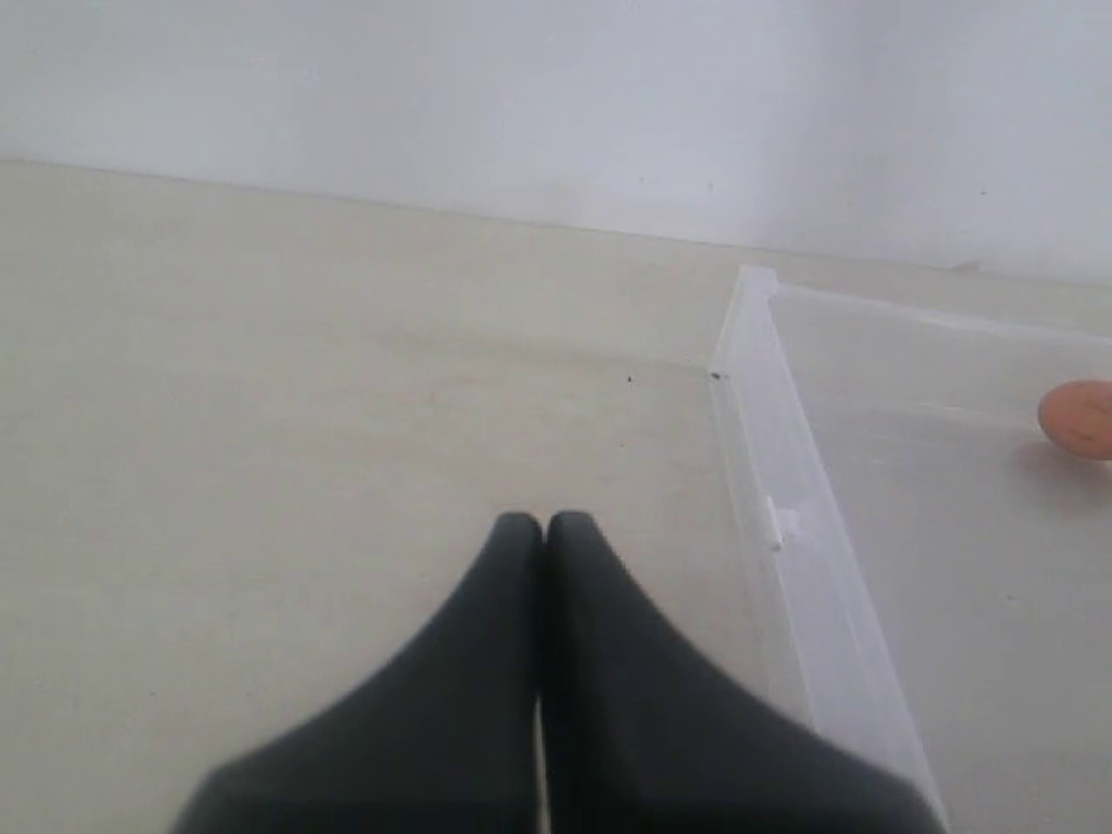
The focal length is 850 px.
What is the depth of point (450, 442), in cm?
42.5
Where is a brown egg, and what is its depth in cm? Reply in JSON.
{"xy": [1074, 412], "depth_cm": 43.7}
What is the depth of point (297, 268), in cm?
56.4
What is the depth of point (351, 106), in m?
0.64
